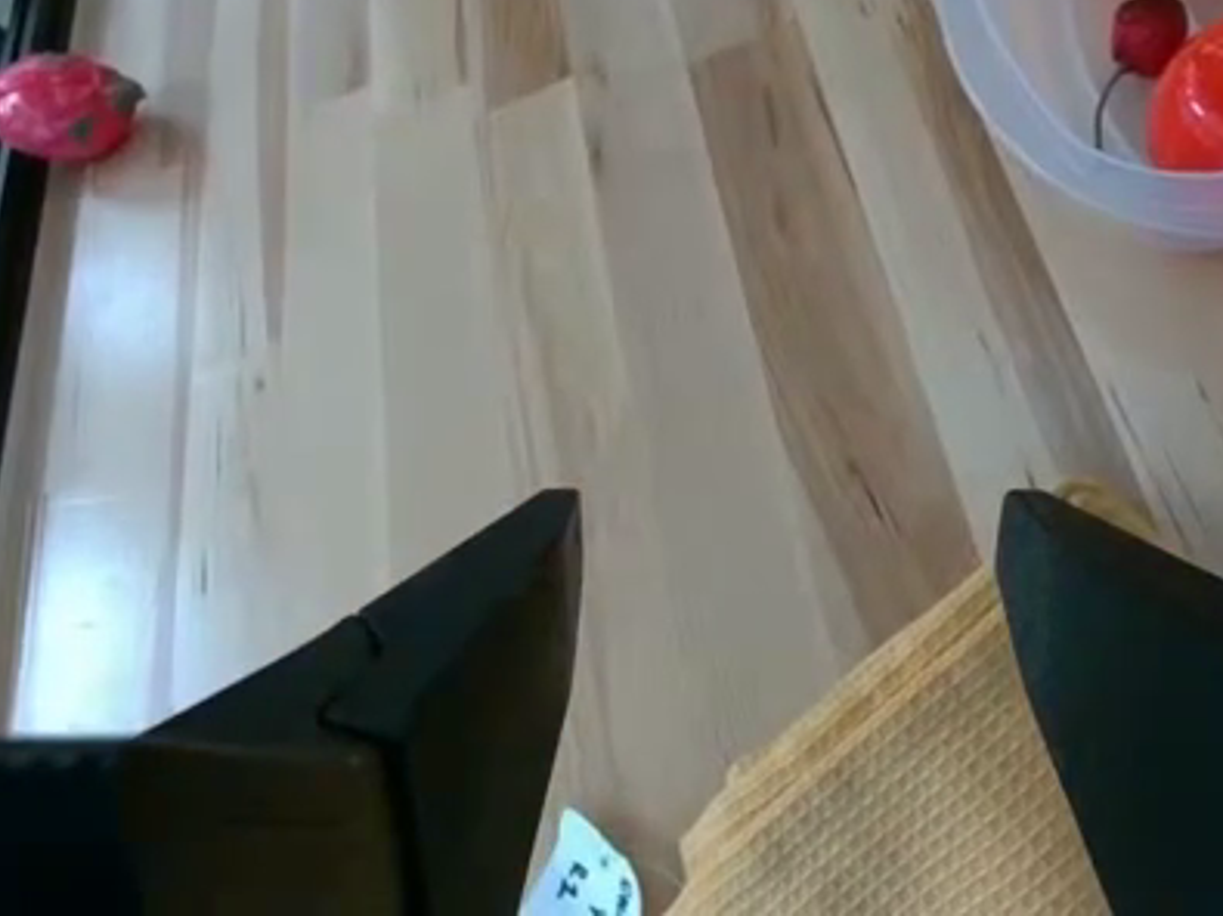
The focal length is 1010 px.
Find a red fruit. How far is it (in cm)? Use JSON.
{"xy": [54, 106], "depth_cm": 44.6}
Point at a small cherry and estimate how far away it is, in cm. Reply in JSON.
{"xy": [1150, 23], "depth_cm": 28.9}
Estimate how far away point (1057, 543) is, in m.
0.092
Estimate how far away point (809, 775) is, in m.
0.226
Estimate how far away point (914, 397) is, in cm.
29.3
